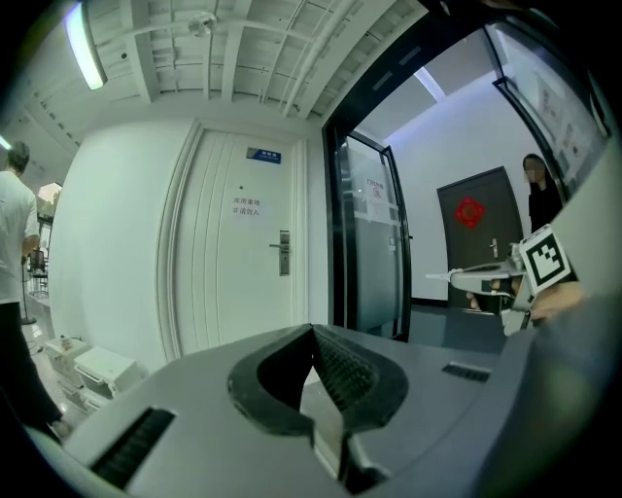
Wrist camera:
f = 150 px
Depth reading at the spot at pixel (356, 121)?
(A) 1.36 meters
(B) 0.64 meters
(A)
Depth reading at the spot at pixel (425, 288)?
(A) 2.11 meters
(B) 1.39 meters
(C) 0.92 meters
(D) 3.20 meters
(D)
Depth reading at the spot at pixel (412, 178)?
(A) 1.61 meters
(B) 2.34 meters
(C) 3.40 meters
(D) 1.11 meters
(C)
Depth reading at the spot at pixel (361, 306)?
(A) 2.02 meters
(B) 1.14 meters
(B)
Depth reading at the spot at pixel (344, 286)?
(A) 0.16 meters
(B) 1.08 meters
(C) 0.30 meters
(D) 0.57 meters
(B)
